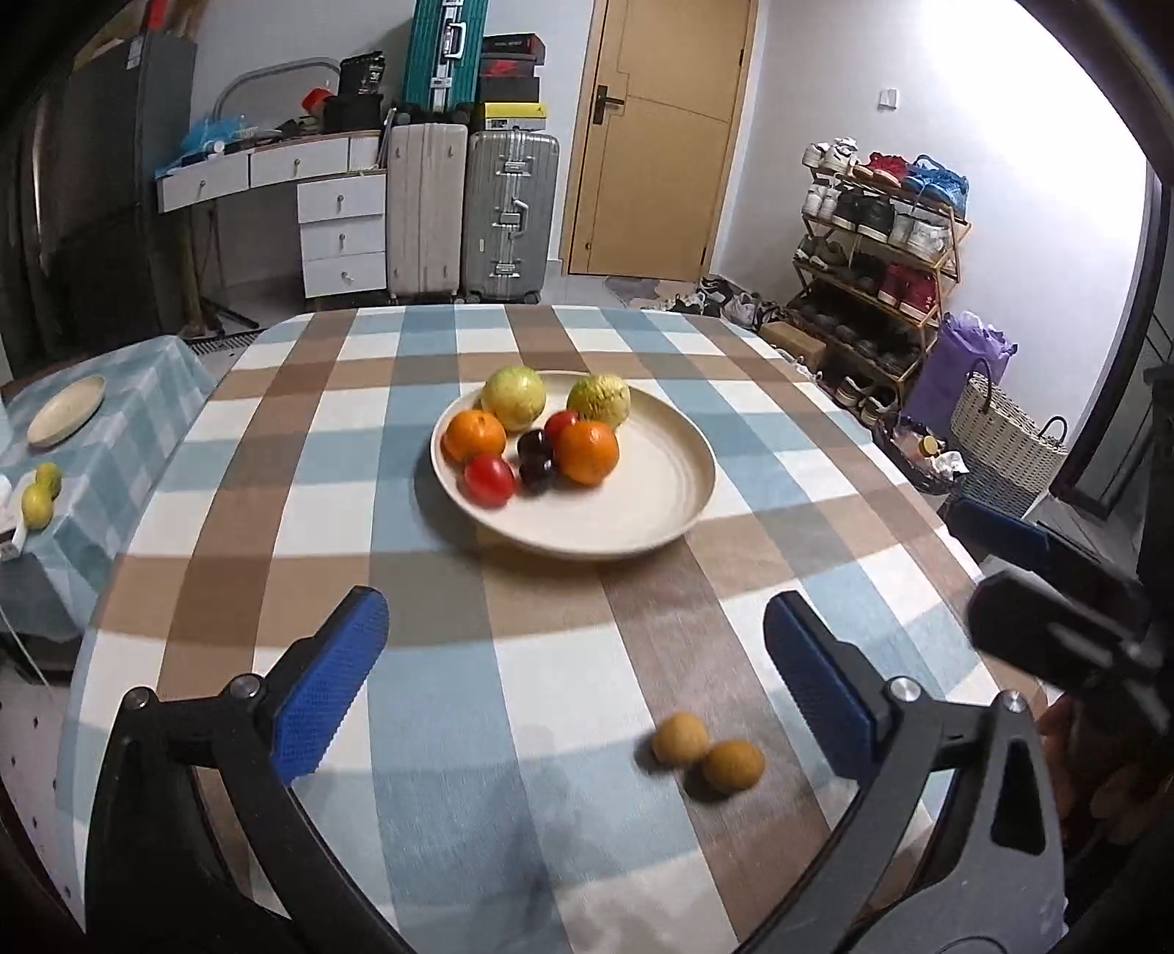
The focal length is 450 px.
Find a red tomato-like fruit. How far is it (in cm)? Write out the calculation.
Location: (491, 485)
Edge pixels: (470, 460), (507, 500)
Size in pixels = √((507 − 470)² + (500 − 460)²) = 54 px
Actual size ≈ 3.4 cm
Depth = focal length × actual size ÷ size in pixels = 450 × 3.4 ÷ 54 = 28.3 cm
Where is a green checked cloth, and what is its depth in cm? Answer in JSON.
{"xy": [478, 789], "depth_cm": 15.4}
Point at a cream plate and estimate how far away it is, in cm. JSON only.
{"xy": [658, 488], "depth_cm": 32.3}
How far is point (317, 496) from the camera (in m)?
0.275
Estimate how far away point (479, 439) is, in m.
0.295
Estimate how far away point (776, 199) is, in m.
2.039
